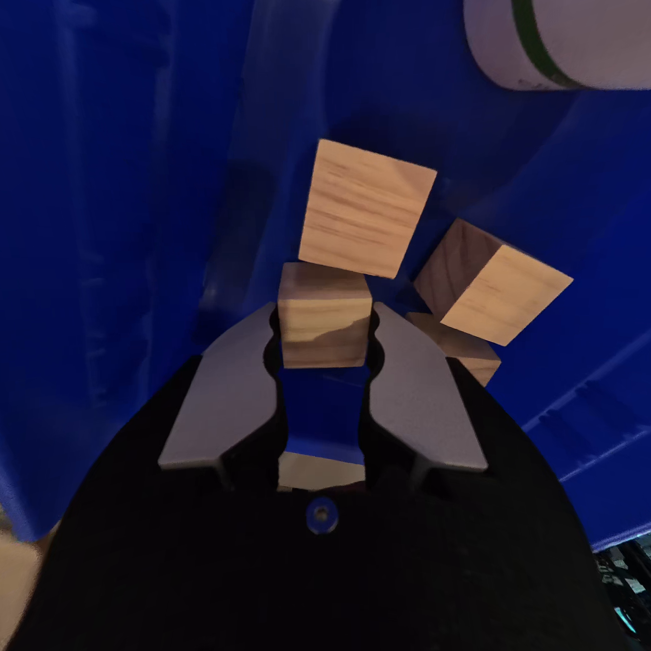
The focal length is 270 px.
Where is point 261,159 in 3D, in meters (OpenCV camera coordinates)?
(-0.027, -0.070, 0.116)

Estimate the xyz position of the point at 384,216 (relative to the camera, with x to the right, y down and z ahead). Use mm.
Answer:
(20, -37, 92)

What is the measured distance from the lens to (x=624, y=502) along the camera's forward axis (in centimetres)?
11.3

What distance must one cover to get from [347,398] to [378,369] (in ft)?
0.32

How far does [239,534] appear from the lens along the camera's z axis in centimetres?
4.6

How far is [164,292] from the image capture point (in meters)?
0.10

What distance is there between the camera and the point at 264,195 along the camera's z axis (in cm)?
12.4

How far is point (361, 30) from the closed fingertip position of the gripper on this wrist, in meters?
0.11

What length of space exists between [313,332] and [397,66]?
106 mm

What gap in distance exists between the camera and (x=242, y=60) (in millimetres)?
96

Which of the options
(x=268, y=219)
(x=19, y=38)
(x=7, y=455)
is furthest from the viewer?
(x=268, y=219)

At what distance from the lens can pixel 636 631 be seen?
177.5 centimetres

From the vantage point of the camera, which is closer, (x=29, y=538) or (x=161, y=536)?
(x=161, y=536)

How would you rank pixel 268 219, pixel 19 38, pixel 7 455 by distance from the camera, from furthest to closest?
pixel 268 219 → pixel 7 455 → pixel 19 38

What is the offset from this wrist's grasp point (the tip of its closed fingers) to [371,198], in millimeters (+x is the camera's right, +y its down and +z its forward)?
(16, -32, -54)

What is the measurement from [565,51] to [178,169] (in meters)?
0.10

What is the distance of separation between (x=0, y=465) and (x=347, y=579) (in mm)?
78

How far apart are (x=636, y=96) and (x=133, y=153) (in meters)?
0.18

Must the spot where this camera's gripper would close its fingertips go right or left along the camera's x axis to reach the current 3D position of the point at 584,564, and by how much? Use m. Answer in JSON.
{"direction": "right", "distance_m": 0.045}

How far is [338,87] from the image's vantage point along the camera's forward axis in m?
0.10

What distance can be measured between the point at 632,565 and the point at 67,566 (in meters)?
4.01

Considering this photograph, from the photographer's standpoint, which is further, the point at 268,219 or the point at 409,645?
the point at 268,219

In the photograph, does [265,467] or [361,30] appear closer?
[265,467]

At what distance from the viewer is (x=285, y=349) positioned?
12.4cm

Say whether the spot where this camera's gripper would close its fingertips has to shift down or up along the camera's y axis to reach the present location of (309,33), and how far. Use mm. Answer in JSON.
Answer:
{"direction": "up", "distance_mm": 92}

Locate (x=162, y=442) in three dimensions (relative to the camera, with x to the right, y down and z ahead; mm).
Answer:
(-39, 28, 65)

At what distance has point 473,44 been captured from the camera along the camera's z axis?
0.10 meters
